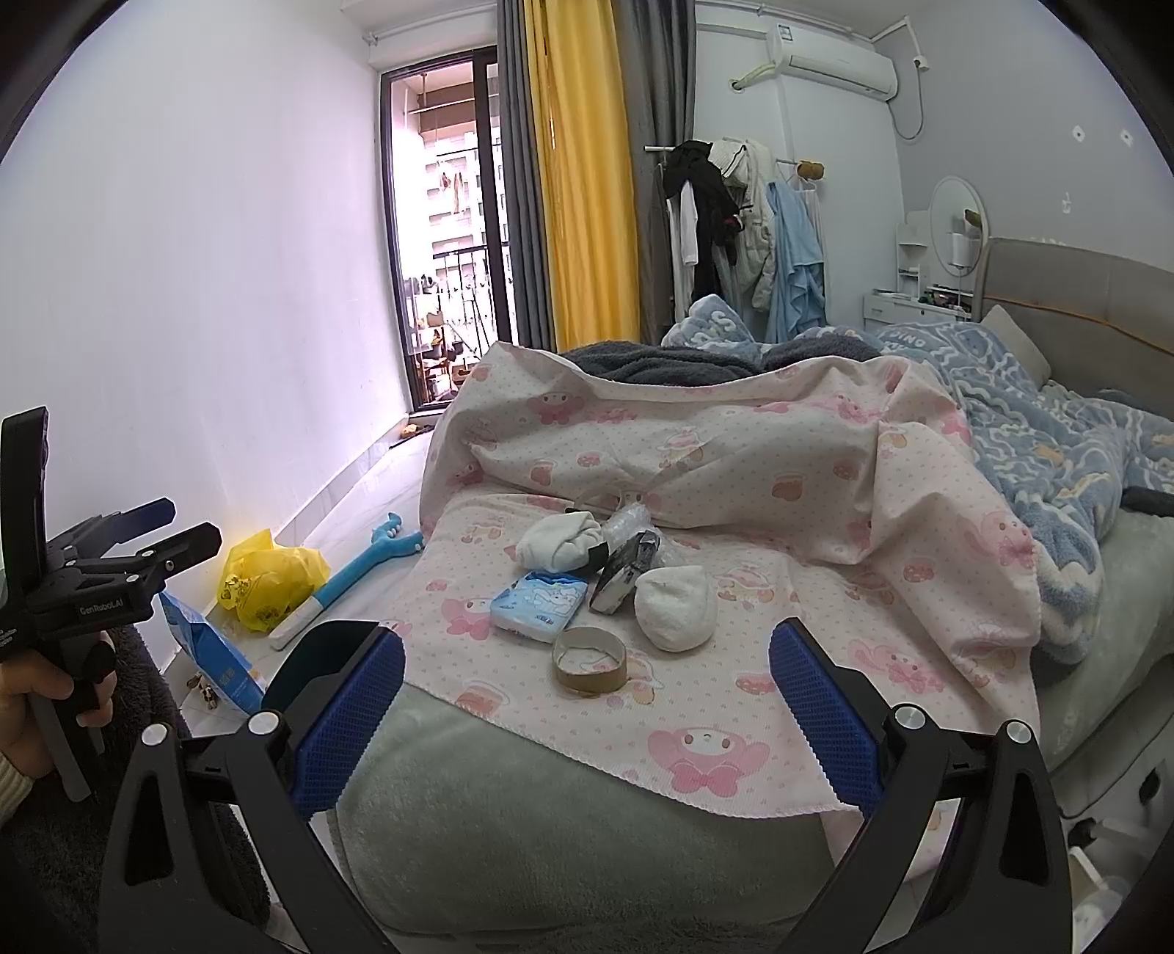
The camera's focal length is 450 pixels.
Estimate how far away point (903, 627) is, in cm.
28.8
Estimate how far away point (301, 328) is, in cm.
140.2
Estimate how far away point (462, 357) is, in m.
3.389
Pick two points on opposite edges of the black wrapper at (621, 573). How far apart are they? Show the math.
Actual span ≈ 8.2 cm
Opposite edges: (593, 611), (653, 530)
Span in pixels = √((653 − 593)² + (611 − 530)²) = 101 px
